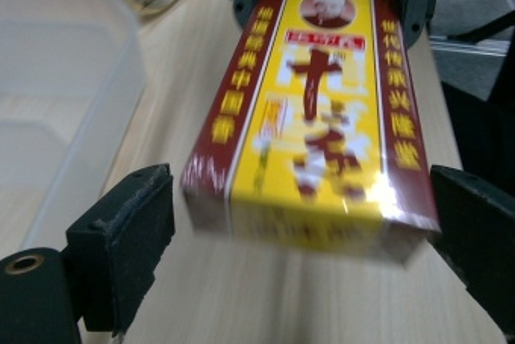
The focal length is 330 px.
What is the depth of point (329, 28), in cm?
12.3
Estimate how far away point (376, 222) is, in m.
0.076
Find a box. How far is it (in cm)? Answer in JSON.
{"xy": [306, 173], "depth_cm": 8.2}
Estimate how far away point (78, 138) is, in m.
0.156
